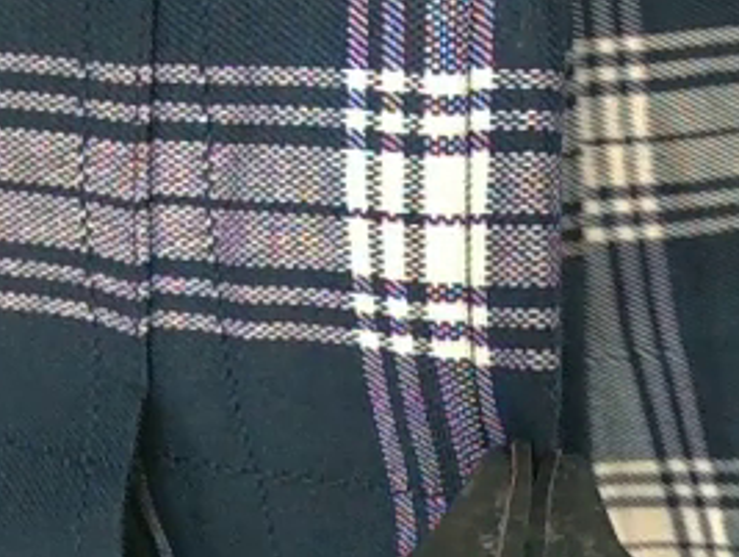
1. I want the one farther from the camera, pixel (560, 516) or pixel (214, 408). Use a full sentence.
Between pixel (560, 516) and pixel (214, 408), the object deeper in the scene is pixel (214, 408).
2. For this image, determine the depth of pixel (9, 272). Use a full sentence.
In this image, the depth of pixel (9, 272) is roughly 20.2 cm.
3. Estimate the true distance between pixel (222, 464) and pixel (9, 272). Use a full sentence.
Pixel (222, 464) and pixel (9, 272) sit about 4.9 cm from each other.
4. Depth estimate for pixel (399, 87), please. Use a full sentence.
Seen from the camera, pixel (399, 87) lies at a depth of 17.4 cm.
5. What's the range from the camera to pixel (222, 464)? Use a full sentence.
The depth of pixel (222, 464) is 19.3 cm.
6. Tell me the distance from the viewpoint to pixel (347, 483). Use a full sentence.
The depth of pixel (347, 483) is 18.7 cm.
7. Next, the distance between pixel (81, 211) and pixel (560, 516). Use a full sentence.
The Euclidean distance from pixel (81, 211) to pixel (560, 516) measures 11.4 cm.
